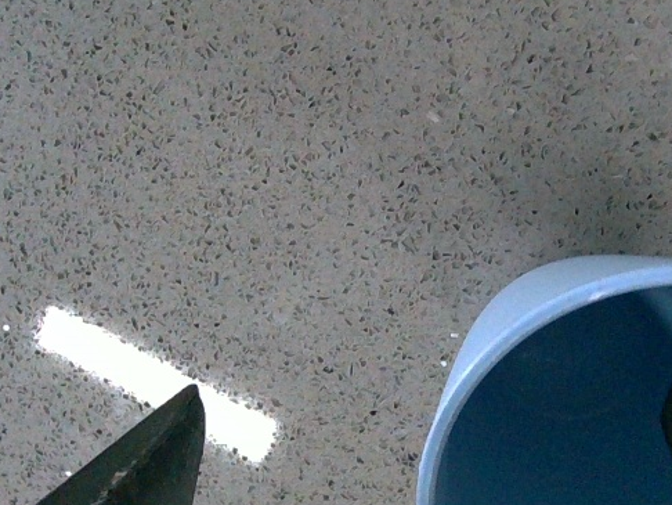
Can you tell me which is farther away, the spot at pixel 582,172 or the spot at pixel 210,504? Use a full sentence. Comparing the spot at pixel 210,504 and the spot at pixel 582,172, the more distant object is the spot at pixel 210,504.
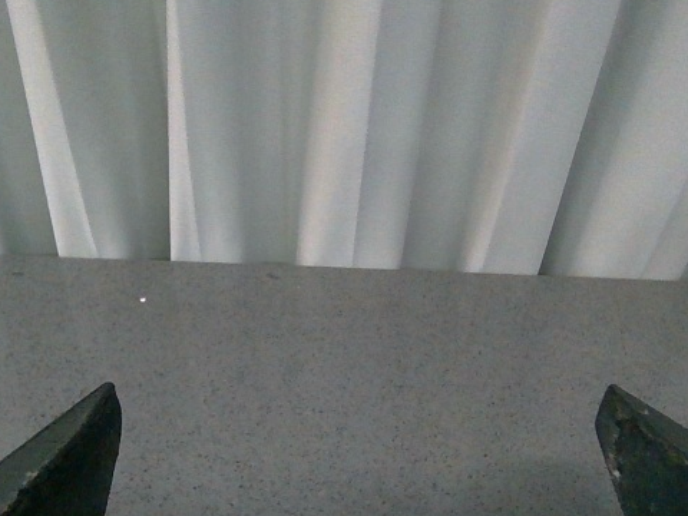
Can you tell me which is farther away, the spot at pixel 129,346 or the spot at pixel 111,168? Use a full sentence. Comparing the spot at pixel 111,168 and the spot at pixel 129,346, the more distant object is the spot at pixel 111,168.
